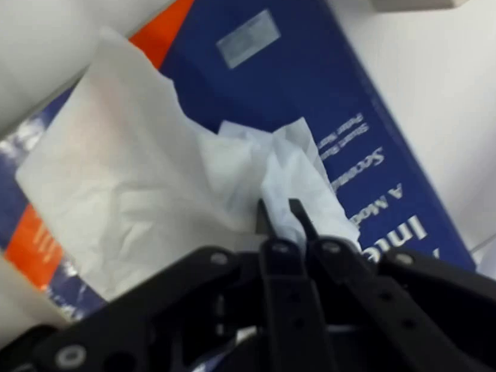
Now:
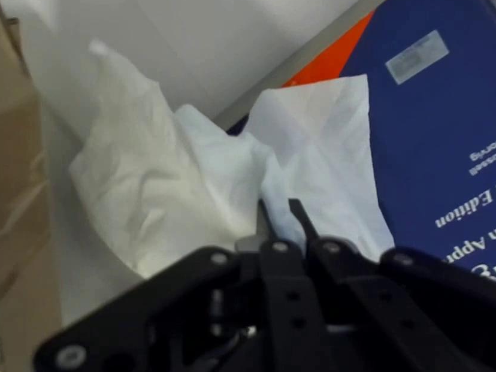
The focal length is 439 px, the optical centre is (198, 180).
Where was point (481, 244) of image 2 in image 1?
hidden
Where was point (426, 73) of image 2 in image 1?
[259, 58]
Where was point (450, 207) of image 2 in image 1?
hidden
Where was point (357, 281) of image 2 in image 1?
on the gripper
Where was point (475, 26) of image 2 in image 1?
[303, 10]
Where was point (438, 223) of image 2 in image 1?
hidden
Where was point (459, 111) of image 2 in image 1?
[292, 102]
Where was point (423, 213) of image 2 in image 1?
hidden
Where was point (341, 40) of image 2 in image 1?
[168, 11]
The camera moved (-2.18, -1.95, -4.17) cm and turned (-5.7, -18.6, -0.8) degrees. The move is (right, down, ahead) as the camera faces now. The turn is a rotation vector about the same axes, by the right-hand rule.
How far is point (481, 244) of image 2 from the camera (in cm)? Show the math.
Same point in image 1: hidden, so can't triangulate
Depth ≈ 24.0 cm
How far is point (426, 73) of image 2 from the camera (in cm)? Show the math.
Same point in image 1: (259, 58)
Lens distortion: small
Without the rotation = (259, 58) rotated by (5.7, 18.6, 0.8) degrees = (425, -5)
Parallax in y = -5 - 73 = -78 px
Pixels from centre = -5 - 180 = -185 px
Depth = (focal length × move down - pixels from centre × move ahead) / parallax = (439 × (-1.95) - (-185) × (-4.17)) / (-78) = (-856.05 - 771.45) / (-78) = -1627.5 / (-78) = 20.9 cm
